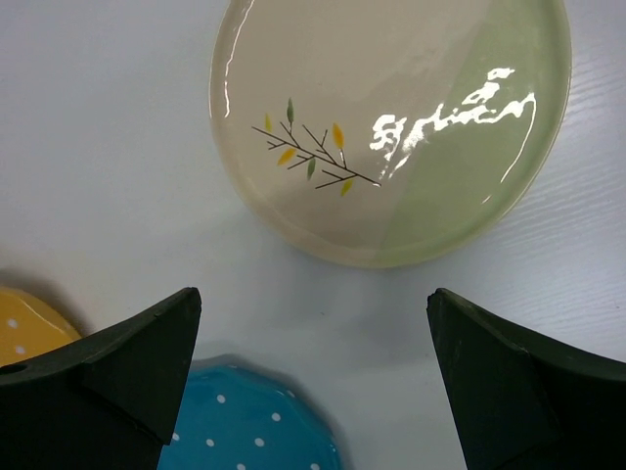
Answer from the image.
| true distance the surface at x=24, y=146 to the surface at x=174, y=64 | 0.159 meters. |
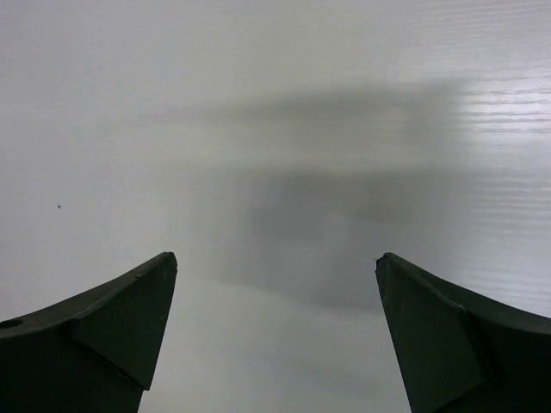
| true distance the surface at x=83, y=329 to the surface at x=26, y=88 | 0.310 meters. |
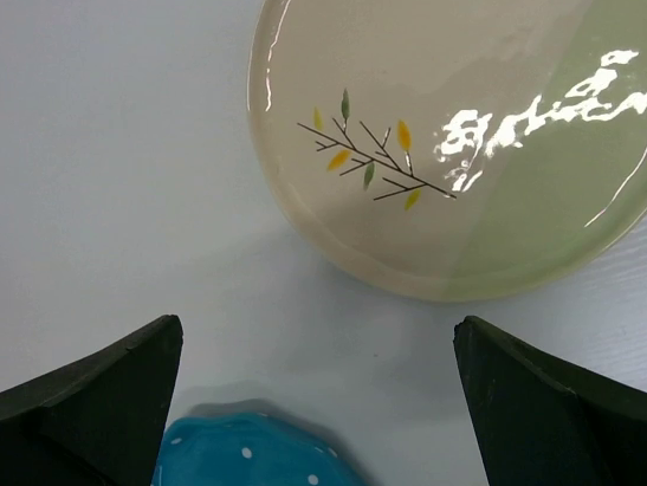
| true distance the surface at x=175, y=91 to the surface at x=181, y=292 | 0.127 meters. |
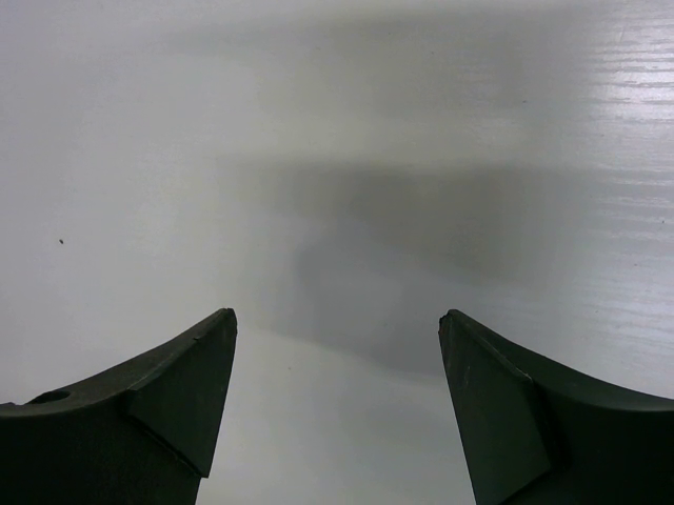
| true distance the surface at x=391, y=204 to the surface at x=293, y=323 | 0.086 meters. |
